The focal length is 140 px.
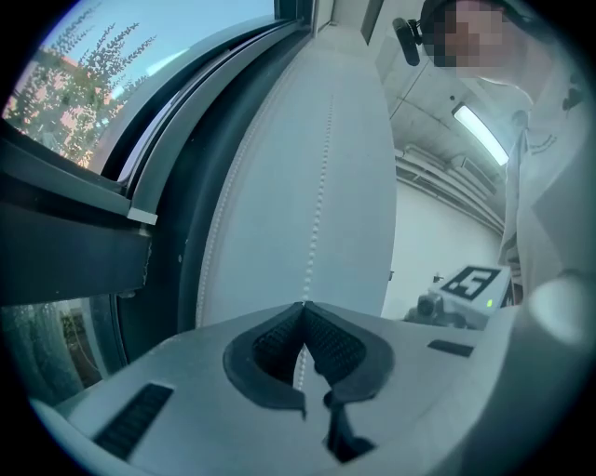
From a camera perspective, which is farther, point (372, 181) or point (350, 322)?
point (372, 181)

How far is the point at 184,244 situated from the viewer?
0.387 feet

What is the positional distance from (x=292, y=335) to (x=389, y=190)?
7.95 inches

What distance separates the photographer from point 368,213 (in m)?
0.164

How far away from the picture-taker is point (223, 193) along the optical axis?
6.26 inches

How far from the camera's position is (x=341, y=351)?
2.58 inches

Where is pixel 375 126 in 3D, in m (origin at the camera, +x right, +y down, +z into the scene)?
(0.129, -0.188, 0.185)

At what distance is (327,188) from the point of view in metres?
0.168

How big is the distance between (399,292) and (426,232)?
3.424 feet

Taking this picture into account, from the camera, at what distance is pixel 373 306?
0.494 feet

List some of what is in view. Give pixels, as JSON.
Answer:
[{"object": "beads", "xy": [308, 277]}]

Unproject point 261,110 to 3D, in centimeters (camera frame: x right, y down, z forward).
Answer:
(-6.3, -21.0, 18.1)

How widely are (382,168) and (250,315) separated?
0.757 ft

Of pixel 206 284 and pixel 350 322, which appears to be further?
pixel 206 284

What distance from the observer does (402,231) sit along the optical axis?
1.730 metres

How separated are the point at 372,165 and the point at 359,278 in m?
0.154

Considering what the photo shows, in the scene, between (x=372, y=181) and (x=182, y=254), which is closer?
(x=182, y=254)

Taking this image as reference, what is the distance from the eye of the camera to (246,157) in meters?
0.167
